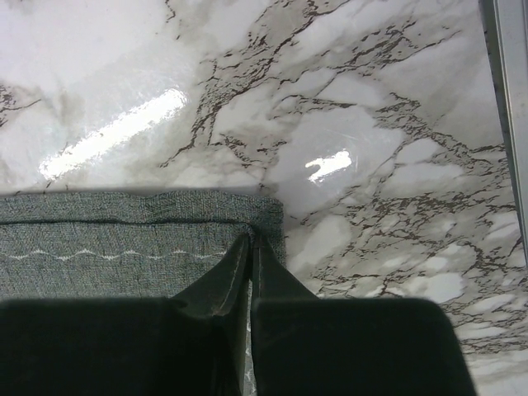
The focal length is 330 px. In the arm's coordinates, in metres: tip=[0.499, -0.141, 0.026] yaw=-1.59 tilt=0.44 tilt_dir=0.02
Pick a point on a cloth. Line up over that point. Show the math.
Cloth: at (79, 243)
Where the gripper would land: (253, 235)
Error right in the picture ≈ -0.083 m
Error up in the picture ≈ -0.002 m
Picture right, in the arm's axes = (cos(yaw), sin(yaw)) = (cos(-1.59), sin(-1.59)) = (-0.019, -1.000)
Picture up, in the arm's axes = (-sin(yaw), cos(yaw)) = (1.000, -0.019)
Move = error right × picture right + error up × picture up = -0.083 × (-0.019, -1.000) + (-0.002) × (1.000, -0.019) = (0.000, 0.083) m
Target = tip + move = (0.499, -0.141) + (0.000, 0.083) = (0.499, -0.058) m
Length of the move = √(0.000² + 0.083²) = 0.083 m
Lined up to begin with (within 0.02 m)? 0.083 ≥ 0.02, so no
